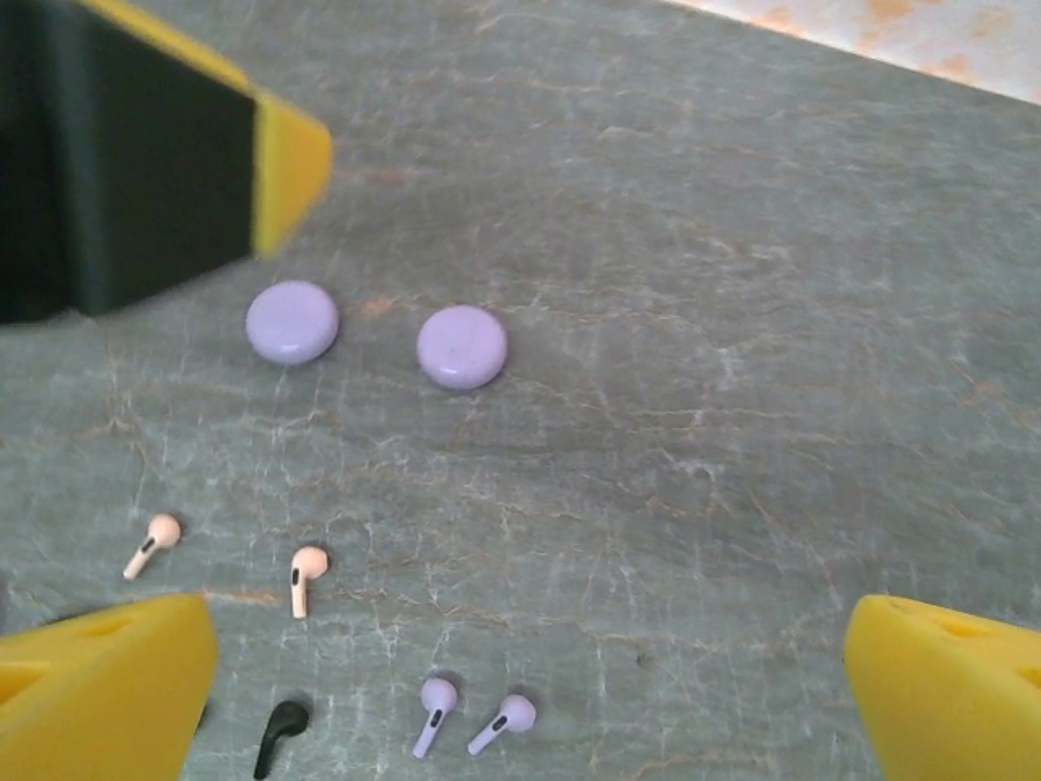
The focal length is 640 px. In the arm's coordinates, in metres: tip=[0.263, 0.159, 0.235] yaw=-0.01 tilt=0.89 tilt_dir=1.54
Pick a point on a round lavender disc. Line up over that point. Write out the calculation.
Round lavender disc: at (461, 345)
Where the gripper would land: (513, 664)
Gap right in the image: about -0.031 m
Gap up in the image: about 0.158 m
Image right, in the arm's axes = (cos(yaw), sin(yaw)) = (cos(-0.01), sin(-0.01)) = (1.000, -0.010)
Image up, in the arm's axes = (-sin(yaw), cos(yaw)) = (0.010, 1.000)
Move = gap right * image right + gap up * image up = -0.031 * (1.000, -0.010) + 0.158 * (0.010, 1.000) = (-0.029, 0.158) m
New position = tip + move = (0.263, 0.159) + (-0.029, 0.158) = (0.234, 0.317) m
Distance to move = sqrt((-0.029)^2 + 0.158^2) = 0.161 m
Lined up before the move (within 0.02 m)? 0.161 >= 0.02, so no
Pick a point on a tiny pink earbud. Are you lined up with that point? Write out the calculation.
Tiny pink earbud: at (165, 529)
Where the gripper would land: (513, 664)
Gap right in the image: about -0.171 m
Gap up in the image: about 0.059 m
Image right, in the arm's axes = (cos(yaw), sin(yaw)) = (cos(-0.01), sin(-0.01)) = (1.000, -0.010)
Image up, in the arm's axes = (-sin(yaw), cos(yaw)) = (0.010, 1.000)
Move = gap right * image right + gap up * image up = -0.171 * (1.000, -0.010) + 0.059 * (0.010, 1.000) = (-0.170, 0.061) m
New position = tip + move = (0.263, 0.159) + (-0.170, 0.061) = (0.093, 0.220) m
Distance to move = sqrt((-0.170)^2 + 0.061^2) = 0.181 m
Lined up (within 0.02 m)? 0.181 >= 0.02, so no
